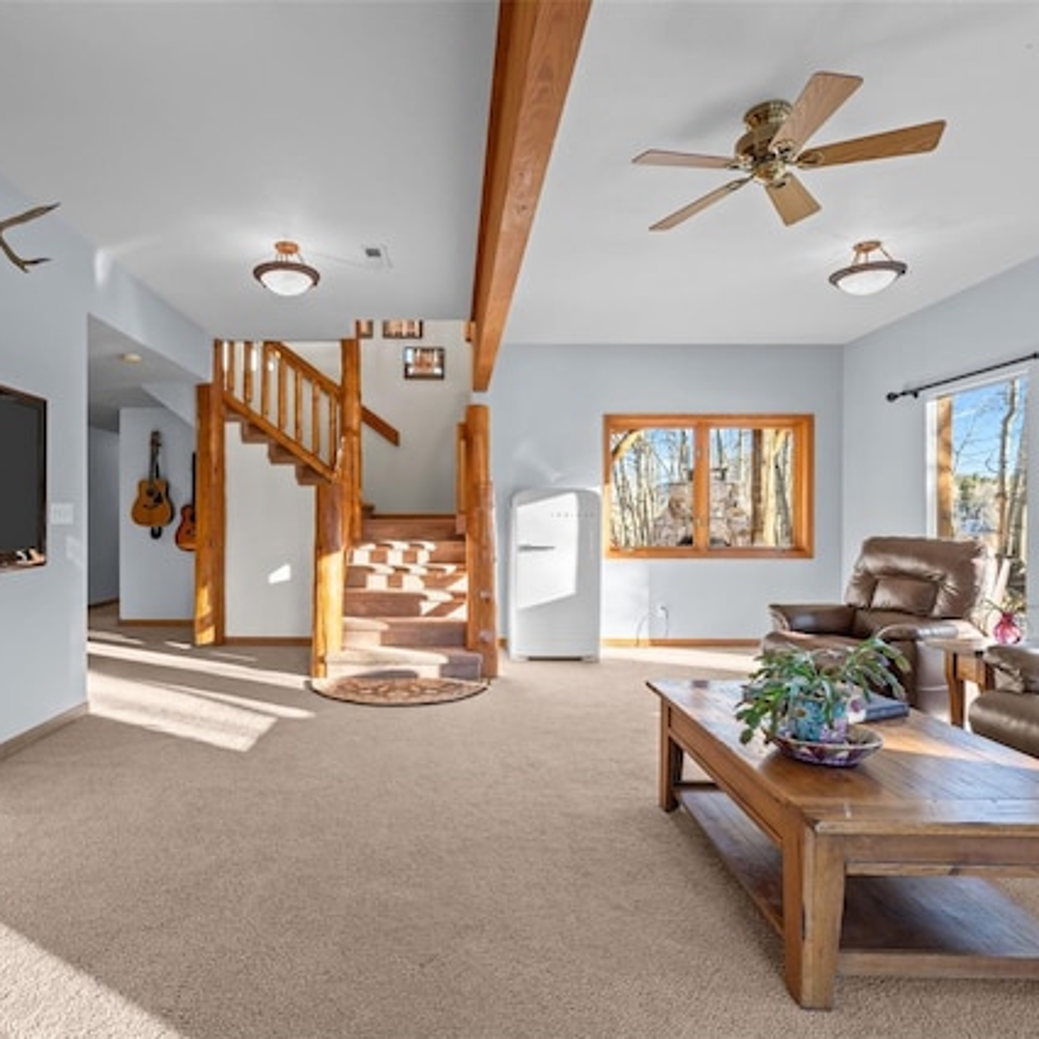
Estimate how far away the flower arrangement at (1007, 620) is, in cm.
353.1
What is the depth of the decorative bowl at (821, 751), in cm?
193.4
